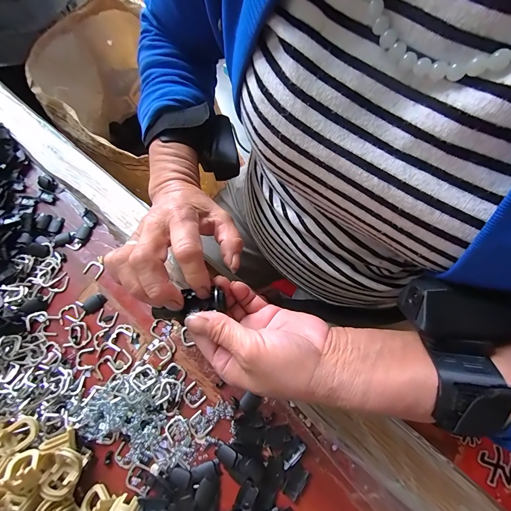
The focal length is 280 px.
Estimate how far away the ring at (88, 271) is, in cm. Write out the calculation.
Endpoints: (86, 265), (102, 274)
Physical span ~ 2.0 cm
Span in the image = sqrt((102 - 86)**2 + (274 - 265)**2) = 18 px
Distance = focal length * physical span / span in the image = 280 * 2.0 / 18 = 31.1 cm
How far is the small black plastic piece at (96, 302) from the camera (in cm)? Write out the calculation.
Endpoints: (84, 311), (104, 296)
Physical span ~ 2.6 cm
Span in the image = sqrt((104 - 84)**2 + (311 - 296)**2) = 25 px
Distance = focal length * physical span / span in the image = 280 * 2.6 / 25 = 29.1 cm
